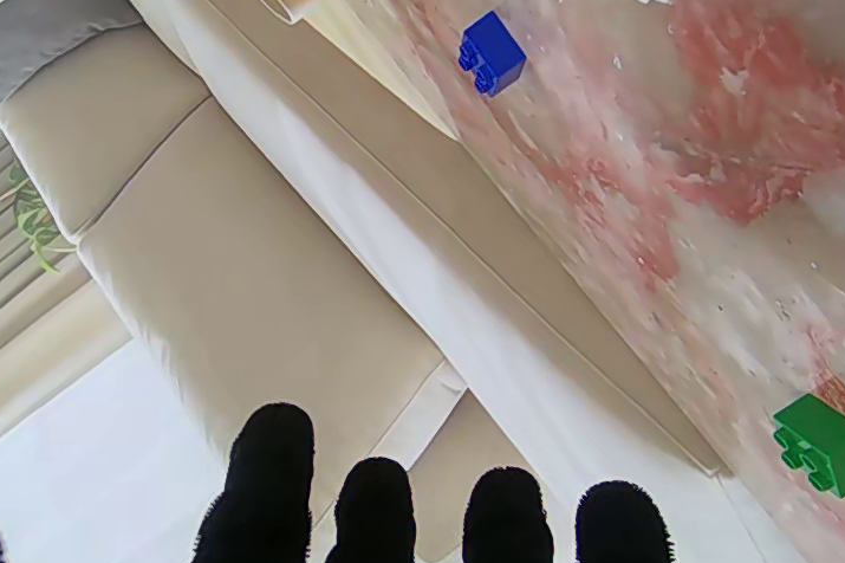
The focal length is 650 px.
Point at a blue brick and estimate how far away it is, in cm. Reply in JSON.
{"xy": [493, 53], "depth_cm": 34.4}
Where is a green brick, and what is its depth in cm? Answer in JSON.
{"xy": [824, 441], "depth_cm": 27.9}
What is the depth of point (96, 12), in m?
0.762
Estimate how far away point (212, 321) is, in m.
0.614
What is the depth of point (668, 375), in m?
0.472
